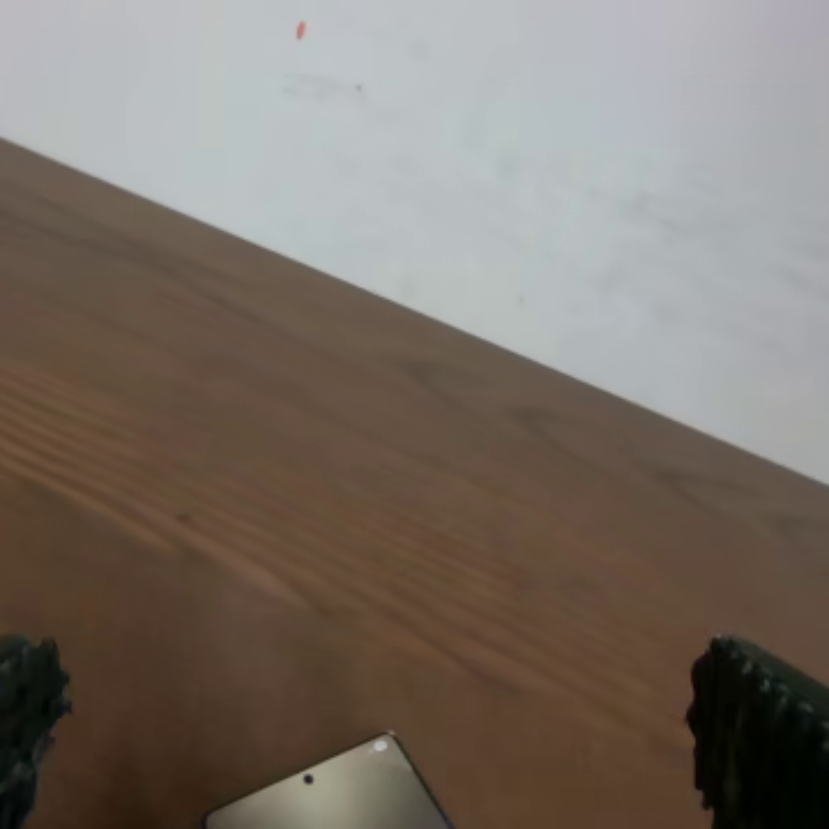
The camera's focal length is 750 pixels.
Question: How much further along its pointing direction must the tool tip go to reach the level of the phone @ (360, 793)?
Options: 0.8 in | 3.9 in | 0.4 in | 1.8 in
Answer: 3.9 in

